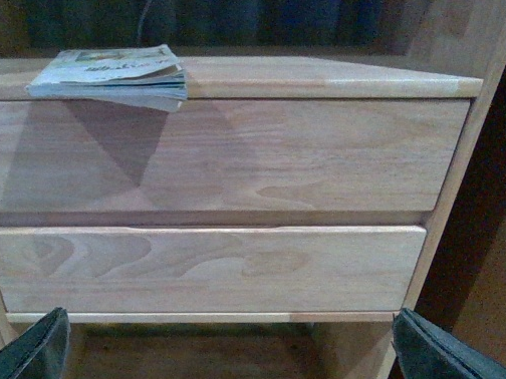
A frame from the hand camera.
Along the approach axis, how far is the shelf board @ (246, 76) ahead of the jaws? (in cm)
35.3 centimetres
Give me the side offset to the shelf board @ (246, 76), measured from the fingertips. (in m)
right by 0.042 metres
